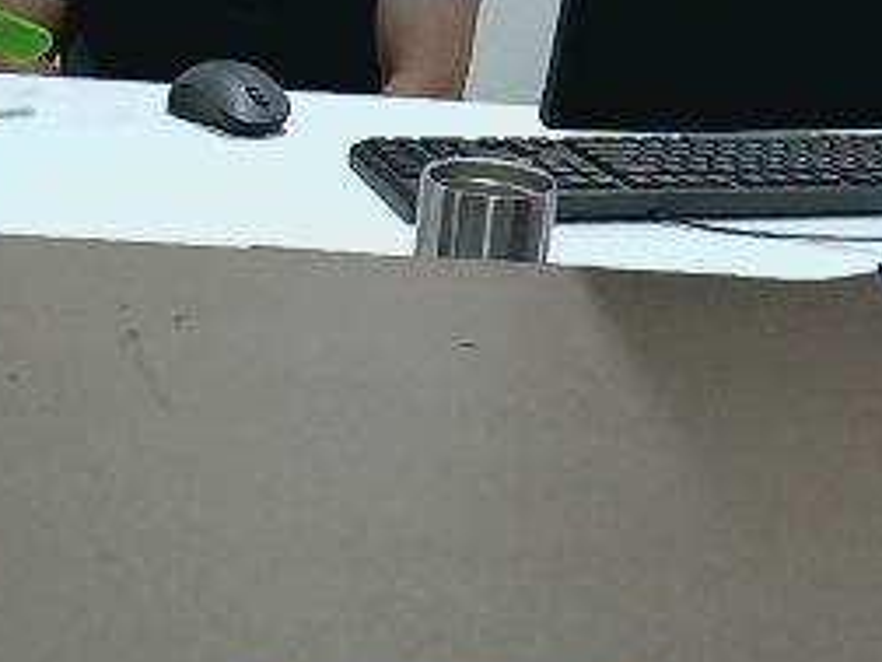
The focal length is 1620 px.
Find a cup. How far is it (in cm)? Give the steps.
Location: (481, 208)
Edge pixels: (419, 206), (555, 213)
Size in pixels = sqrt((555 - 419)**2 + (213 - 206)**2) = 136 px
Actual size ~ 5.6 cm
Depth = focal length * actual size / size in pixels = 1620 * 5.6 / 136 = 66.7 cm
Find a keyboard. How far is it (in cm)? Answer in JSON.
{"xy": [778, 173], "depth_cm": 110.7}
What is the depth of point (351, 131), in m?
1.199
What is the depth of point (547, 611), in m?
0.400
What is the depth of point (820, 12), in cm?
70.2
